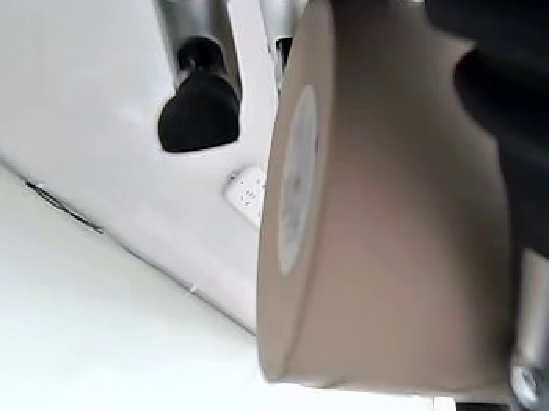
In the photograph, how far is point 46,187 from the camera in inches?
28.77

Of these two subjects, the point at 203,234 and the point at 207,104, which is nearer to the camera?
the point at 207,104

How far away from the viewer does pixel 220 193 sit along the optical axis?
2.659 feet

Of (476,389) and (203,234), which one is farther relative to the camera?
(203,234)

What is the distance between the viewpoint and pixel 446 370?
88 mm

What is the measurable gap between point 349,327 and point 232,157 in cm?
73.2

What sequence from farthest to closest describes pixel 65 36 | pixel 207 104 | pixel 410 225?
pixel 65 36 → pixel 207 104 → pixel 410 225

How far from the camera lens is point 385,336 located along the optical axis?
0.09 metres

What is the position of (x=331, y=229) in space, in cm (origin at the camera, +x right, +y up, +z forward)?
(0.9, -0.4, 8.2)

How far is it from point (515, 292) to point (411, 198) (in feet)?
0.08

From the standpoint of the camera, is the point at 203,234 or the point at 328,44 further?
the point at 203,234

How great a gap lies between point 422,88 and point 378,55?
1.0cm

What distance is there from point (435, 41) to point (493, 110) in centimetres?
3.3

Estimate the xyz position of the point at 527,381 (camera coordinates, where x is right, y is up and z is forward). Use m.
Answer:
(0.044, -0.031, 0.080)

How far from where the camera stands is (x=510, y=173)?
0.06m

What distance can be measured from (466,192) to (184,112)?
0.07 meters

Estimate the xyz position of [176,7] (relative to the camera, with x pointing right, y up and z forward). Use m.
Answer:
(-0.023, 0.048, 0.123)

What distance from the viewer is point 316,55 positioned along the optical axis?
0.10 m

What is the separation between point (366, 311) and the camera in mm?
84

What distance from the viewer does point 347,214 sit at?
8.2cm

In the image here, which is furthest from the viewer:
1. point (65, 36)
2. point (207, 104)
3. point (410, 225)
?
point (65, 36)

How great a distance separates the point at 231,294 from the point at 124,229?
0.648 feet

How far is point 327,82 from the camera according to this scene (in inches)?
3.45
